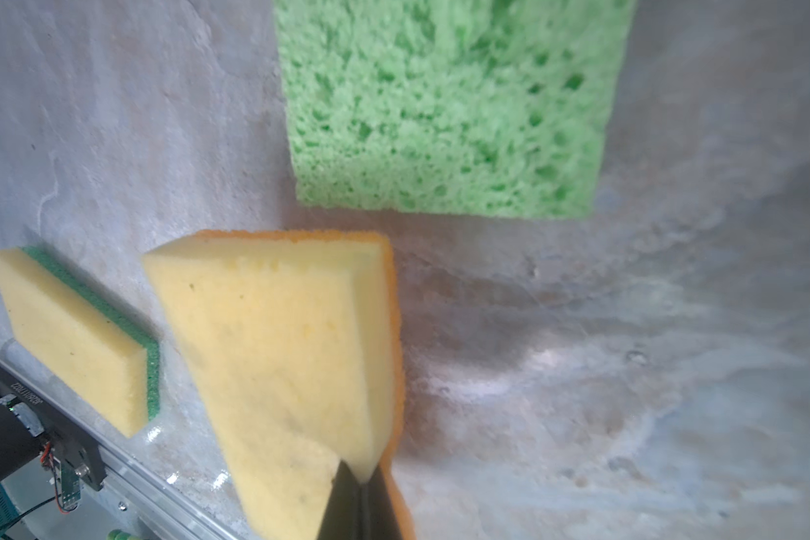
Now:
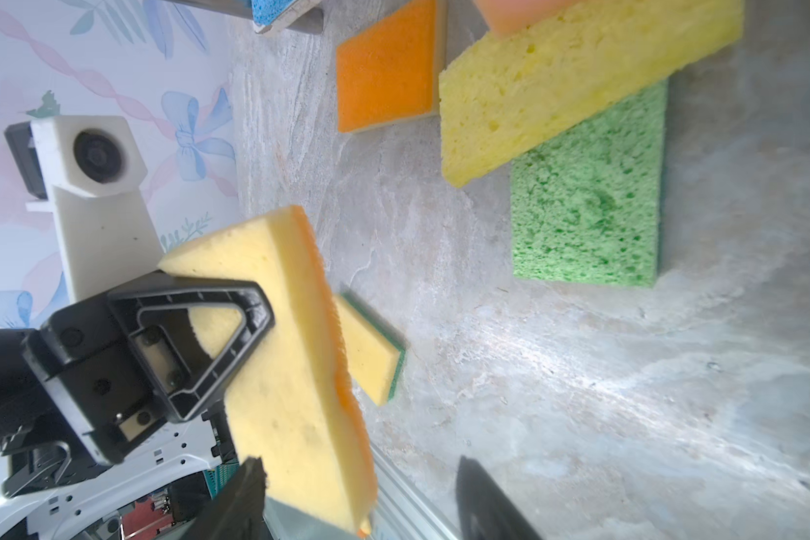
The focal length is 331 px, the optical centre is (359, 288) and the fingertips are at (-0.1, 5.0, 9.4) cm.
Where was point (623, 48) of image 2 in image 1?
out of view
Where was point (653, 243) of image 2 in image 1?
[610, 97]
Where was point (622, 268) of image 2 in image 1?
[527, 171]
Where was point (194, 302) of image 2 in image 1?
out of view
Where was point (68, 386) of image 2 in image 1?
out of view
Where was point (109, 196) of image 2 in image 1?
out of view
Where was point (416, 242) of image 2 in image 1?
[125, 135]
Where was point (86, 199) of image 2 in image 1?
out of view
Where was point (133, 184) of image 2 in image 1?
out of view
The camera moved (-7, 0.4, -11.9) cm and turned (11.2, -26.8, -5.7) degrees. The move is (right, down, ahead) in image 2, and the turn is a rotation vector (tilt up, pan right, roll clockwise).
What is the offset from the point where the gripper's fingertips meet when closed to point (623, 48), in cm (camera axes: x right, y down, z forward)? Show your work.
Same point in image 1: out of view, so can't triangulate
Depth by eye ≈ 13.2 cm
Right of the camera ≈ 10.6 cm
Down from the camera ≈ -9.0 cm
Offset = (right, down, depth) - fingertips = (10.6, -9.0, 13.2) - (-0.1, 5.0, 9.4) = (10.7, -14.0, 3.8) cm
Between the fingers? no
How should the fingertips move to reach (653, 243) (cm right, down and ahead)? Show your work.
Same point in image 1: (610, 97)
Lens distortion: small
With the camera's turn undone = (610, 97) rotated by (-11.2, 26.8, 5.7) degrees = (993, 120)
Disparity in x = 993 - 653 = 340 px
Pixels from centre = 993 - 359 = 634 px
Depth = (focal length × move right - pixels from centre × move ahead) / disparity = (331 × (-7) - 634 × (-11.9)) / 340 = (-2317 - (-7544.6)) / 340 = 5227.6 / 340 = 15.4 cm
Right of the camera = (x - centre x) × depth / focal length = (653 - 359) × 15.4 / 331 = 13.7 cm
Down from the camera = (y - centre y) × depth / focal length = (243 - 288) × 15.4 / 331 = -2.1 cm
Offset = (right, down, depth) - fingertips = (13.7, -2.1, 15.4) - (-0.1, 5.0, 9.4) = (13.8, -7.1, 6.0) cm
Between the fingers? no
